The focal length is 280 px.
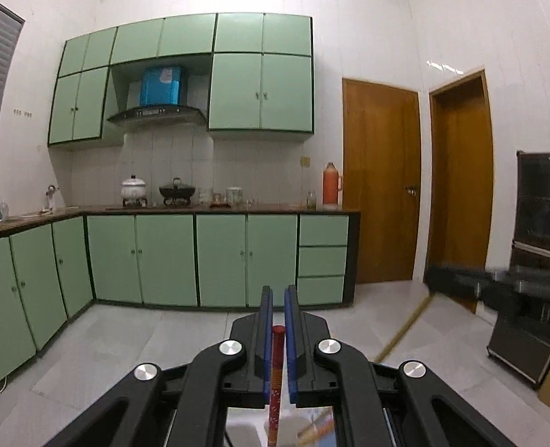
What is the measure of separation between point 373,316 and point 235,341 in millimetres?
2092

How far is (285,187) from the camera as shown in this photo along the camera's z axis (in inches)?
95.58

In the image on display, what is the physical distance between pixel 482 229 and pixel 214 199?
2.239 meters

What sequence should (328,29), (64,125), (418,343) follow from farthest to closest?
(328,29)
(64,125)
(418,343)

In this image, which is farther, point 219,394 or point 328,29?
point 328,29

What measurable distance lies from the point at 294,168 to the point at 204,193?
87.2 cm

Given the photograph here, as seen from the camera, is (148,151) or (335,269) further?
(148,151)

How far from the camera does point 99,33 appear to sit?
1.633 meters

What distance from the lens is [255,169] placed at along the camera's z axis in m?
2.385

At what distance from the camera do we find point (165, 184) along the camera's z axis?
7.620 ft

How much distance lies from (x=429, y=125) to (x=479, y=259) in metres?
1.422

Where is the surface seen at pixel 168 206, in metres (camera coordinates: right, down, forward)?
(-0.815, -0.133, 1.995)

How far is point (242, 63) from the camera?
1.818 meters

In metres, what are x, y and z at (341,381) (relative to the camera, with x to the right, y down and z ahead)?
(0.018, 0.043, 0.064)

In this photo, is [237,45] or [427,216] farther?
[427,216]

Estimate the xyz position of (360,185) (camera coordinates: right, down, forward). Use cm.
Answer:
(80.4, -35.4, 249.1)

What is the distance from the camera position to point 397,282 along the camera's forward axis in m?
2.625

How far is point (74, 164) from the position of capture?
2.196 metres

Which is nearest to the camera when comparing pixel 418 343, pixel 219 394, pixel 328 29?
pixel 219 394

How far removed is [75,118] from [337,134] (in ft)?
7.760

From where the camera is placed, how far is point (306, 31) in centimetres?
181.4

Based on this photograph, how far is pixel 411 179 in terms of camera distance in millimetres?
2534

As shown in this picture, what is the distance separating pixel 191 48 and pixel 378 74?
1817mm
